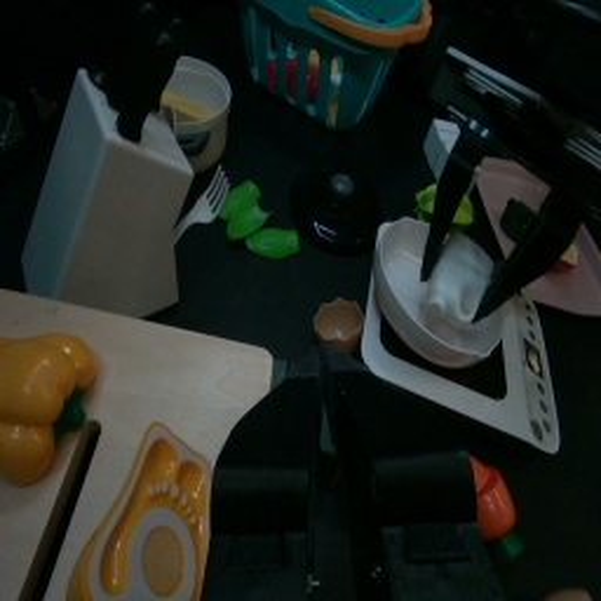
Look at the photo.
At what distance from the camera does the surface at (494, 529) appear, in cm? 25.9 cm
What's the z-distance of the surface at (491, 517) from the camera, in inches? 10.2 in
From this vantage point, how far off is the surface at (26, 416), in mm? 148 mm
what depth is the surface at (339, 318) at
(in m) 0.336 m
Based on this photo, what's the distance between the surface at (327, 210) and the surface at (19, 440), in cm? 32.0 cm
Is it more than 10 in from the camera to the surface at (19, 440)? no
